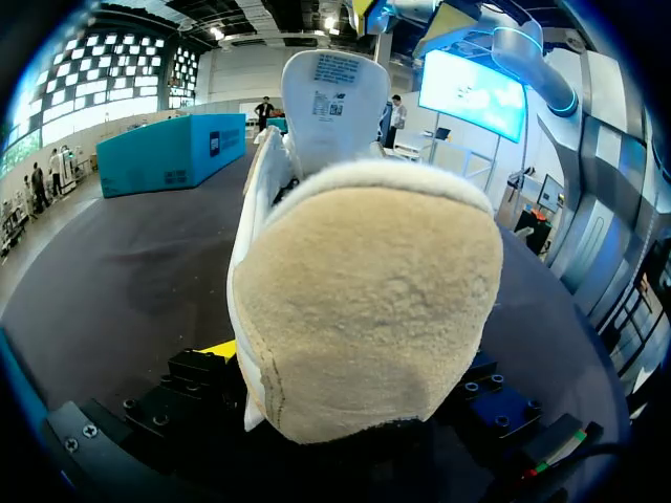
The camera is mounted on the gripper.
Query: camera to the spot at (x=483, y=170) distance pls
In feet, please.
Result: 8.1 ft
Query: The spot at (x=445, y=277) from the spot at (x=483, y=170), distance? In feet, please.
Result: 11.4 ft
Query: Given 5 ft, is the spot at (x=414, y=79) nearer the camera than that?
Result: No
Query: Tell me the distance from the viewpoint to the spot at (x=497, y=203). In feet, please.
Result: 8.6 ft
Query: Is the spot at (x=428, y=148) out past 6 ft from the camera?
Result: Yes
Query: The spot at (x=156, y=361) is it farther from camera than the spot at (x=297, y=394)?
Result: Yes
